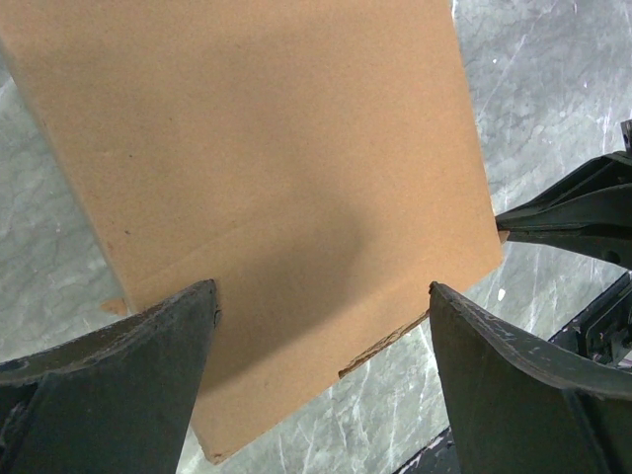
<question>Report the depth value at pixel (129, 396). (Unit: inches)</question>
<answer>3.6 inches</answer>
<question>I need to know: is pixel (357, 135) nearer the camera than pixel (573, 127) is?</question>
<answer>yes</answer>
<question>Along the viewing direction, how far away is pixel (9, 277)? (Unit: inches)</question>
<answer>6.9 inches</answer>
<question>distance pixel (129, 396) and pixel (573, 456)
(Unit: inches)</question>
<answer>3.2 inches</answer>
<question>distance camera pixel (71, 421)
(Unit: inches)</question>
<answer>2.8 inches</answer>
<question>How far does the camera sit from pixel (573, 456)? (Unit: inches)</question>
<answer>2.3 inches</answer>
